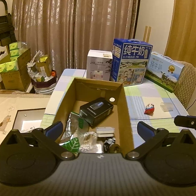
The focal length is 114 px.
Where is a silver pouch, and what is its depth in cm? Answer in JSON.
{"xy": [72, 127], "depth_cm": 38.1}
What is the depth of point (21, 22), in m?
1.154
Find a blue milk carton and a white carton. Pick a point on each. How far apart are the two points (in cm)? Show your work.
Blue milk carton: pixel (131, 62), depth ≈ 60.6 cm
White carton: pixel (99, 66), depth ≈ 59.8 cm
Difference across the image ≈ 18.2 cm
Depth difference = 60.6 − 59.8 = 0.8 cm
Total distance = √(difference across the image² + depth difference²) = √(18.2² + 0.8²) = 18.2 cm
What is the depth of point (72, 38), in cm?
140.3
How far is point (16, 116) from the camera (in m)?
0.596
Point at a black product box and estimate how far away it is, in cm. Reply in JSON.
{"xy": [96, 111], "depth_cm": 42.8}
